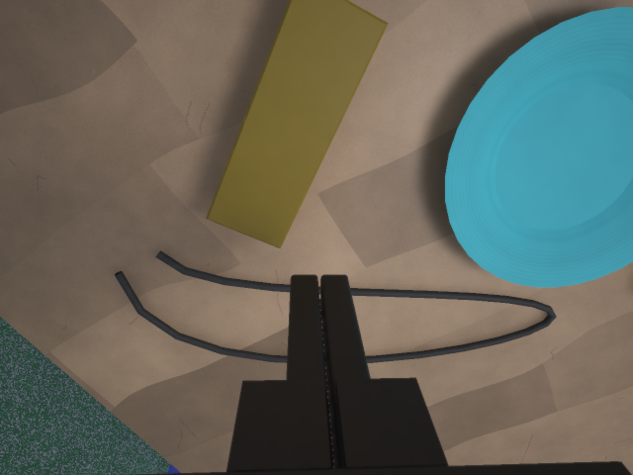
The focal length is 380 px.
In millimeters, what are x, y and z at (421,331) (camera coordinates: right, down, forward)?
(69, 61, 252)

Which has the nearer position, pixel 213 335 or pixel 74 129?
pixel 74 129

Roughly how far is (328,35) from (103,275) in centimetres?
18.2

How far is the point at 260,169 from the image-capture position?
183 millimetres

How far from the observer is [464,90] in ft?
0.628

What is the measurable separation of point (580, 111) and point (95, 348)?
31.2 cm

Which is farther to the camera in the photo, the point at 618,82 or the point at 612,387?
the point at 612,387

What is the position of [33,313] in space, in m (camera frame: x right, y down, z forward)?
(-0.174, 0.046, 0.235)

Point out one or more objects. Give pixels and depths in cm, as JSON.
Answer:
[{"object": "plate", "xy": [550, 157], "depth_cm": 20.3}, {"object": "block", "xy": [294, 115], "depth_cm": 17.3}]

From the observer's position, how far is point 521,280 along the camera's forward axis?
220 mm

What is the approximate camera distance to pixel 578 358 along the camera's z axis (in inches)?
10.48

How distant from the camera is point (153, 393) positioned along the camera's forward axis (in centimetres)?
26.5

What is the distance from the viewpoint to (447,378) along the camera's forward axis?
0.884 feet

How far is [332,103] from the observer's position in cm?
17.2

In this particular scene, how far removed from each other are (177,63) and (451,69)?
0.132m

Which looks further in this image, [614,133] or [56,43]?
[614,133]

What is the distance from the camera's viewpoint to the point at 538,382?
27.4cm

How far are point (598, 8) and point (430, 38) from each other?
0.079 metres
